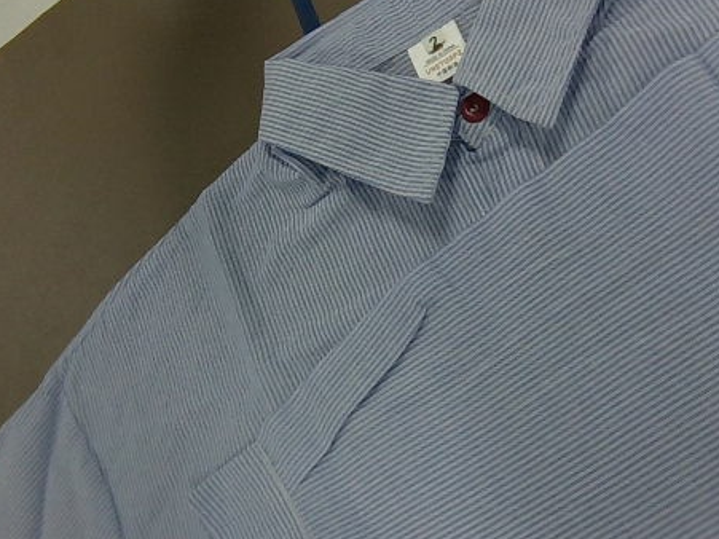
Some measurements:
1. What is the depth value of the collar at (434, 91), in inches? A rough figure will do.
I'd estimate 13 in.
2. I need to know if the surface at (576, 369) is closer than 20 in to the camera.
yes
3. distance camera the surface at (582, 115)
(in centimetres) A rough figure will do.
Somewhere near 29 cm.
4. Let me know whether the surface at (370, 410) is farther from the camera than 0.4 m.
no
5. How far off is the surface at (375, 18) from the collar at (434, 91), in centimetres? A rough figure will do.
They're about 6 cm apart.
